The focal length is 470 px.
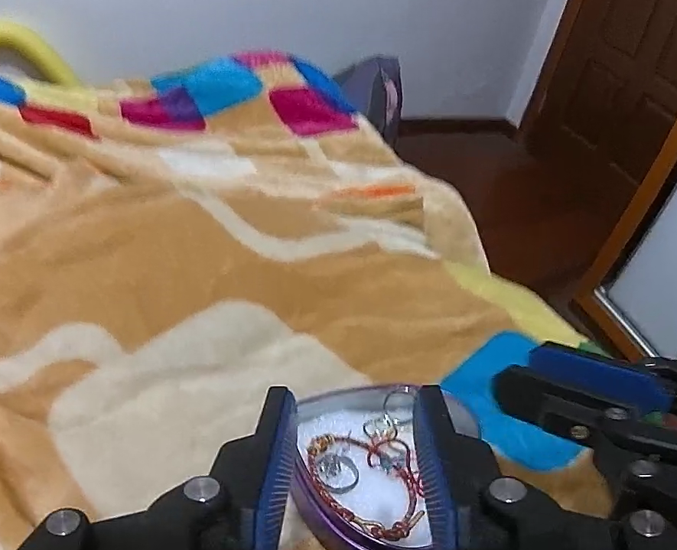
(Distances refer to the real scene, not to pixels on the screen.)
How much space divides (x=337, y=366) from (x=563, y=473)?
154mm

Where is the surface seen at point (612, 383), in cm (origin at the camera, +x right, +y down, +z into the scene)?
(10.0, 4.0, 14.8)

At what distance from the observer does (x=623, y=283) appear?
3.732 ft

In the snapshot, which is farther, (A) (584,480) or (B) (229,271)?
(B) (229,271)

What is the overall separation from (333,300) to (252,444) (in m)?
0.229

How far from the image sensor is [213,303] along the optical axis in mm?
286

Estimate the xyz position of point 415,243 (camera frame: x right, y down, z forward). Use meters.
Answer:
(0.073, -0.030, 0.444)

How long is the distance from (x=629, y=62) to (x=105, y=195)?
6.233 feet

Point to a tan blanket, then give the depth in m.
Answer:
[88, 288], 0.263 m

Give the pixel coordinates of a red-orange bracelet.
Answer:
(394, 524)

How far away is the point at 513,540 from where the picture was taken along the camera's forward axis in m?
0.066

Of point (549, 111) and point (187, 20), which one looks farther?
point (549, 111)

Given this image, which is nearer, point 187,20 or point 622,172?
point 187,20

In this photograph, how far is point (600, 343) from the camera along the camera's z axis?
1.201 meters

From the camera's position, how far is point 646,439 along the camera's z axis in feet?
0.338

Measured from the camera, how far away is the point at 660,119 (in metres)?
1.398

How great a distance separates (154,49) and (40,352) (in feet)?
4.046

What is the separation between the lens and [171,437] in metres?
0.228

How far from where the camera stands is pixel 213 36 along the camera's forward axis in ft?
4.078

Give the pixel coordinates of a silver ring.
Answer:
(336, 471)
